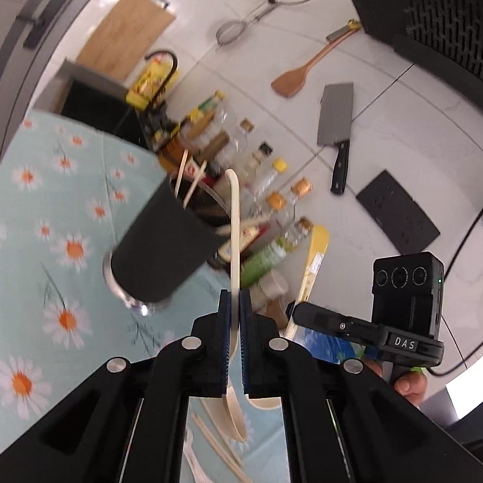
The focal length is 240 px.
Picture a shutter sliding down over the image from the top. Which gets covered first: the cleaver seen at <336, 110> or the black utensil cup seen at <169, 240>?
The cleaver
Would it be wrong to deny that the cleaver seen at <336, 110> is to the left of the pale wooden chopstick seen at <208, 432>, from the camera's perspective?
No
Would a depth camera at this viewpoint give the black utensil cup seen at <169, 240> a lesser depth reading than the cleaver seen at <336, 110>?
Yes
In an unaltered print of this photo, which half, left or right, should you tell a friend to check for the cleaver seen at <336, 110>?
Right
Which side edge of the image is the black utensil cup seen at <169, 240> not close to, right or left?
Right
